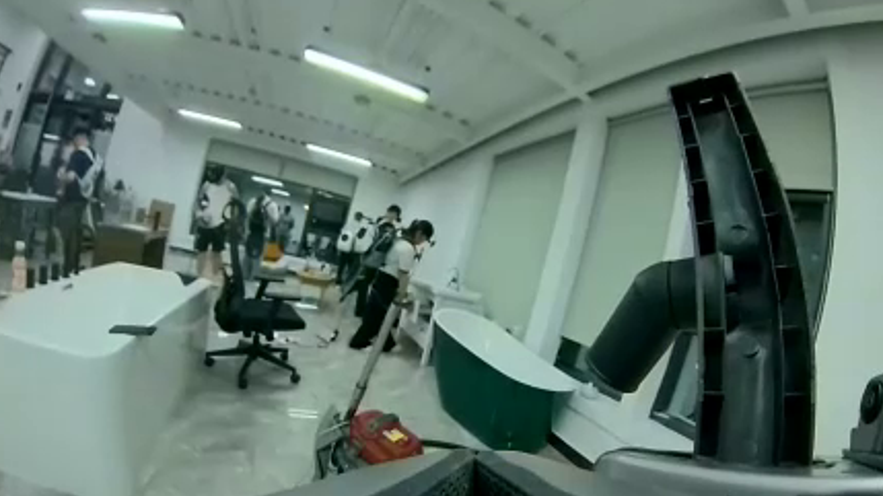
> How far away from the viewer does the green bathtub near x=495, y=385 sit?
70.2 inches.
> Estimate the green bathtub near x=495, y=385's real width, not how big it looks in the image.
37.0 inches.
